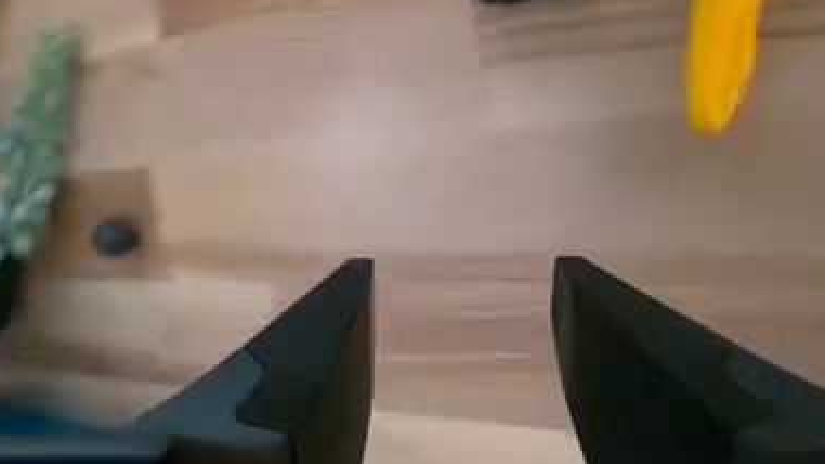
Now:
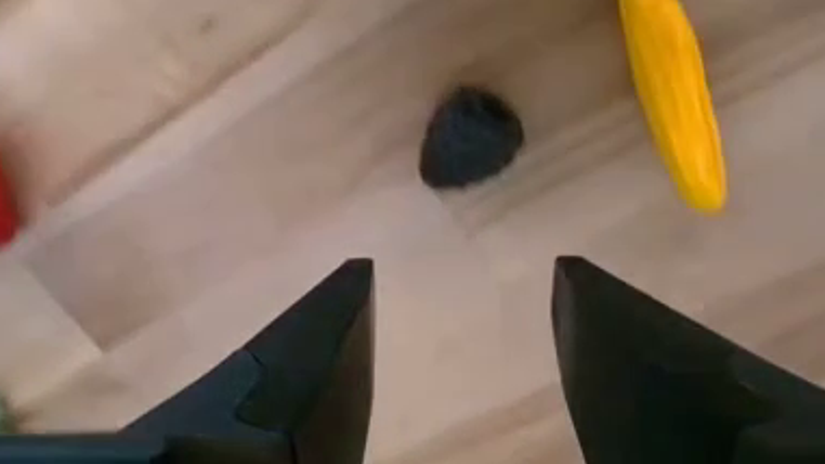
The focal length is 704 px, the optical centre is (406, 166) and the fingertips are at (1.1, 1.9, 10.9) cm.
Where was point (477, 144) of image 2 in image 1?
out of view
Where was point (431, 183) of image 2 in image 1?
out of view
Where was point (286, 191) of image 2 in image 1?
out of view
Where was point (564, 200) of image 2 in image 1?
[584, 70]
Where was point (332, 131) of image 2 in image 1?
out of view
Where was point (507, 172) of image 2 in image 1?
[540, 9]
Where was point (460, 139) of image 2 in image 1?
out of view
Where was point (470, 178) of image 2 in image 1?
out of view
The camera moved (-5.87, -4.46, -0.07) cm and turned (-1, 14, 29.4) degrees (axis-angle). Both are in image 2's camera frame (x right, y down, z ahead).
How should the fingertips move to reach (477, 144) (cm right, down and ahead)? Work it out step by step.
Match in image 1: out of view, so can't triangulate
Depth: about 16.5 cm
Right of the camera = (x - centre x) * depth / focal length = (477 - 406) * 16.5 / 704 = 1.7 cm
Down from the camera = (y - centre y) * depth / focal length = (144 - 166) * 16.5 / 704 = -0.5 cm
From the fingertips = (right, down, depth) - fingertips = (1.7, -0.5, 16.5) - (1.1, 1.9, 10.9) = (0.6, -2.4, 5.6) cm
Between the fingers? no
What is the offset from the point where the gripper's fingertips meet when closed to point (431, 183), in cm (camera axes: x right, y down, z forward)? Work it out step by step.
Match in image 1: out of view, so can't triangulate
Depth: about 17.4 cm
Right of the camera = (x - centre x) * depth / focal length = (431 - 406) * 17.4 / 704 = 0.6 cm
Down from the camera = (y - centre y) * depth / focal length = (183 - 166) * 17.4 / 704 = 0.4 cm
From the fingertips = (right, down, depth) - fingertips = (0.6, 0.4, 17.4) - (1.1, 1.9, 10.9) = (-0.5, -1.5, 6.5) cm
Between the fingers? no
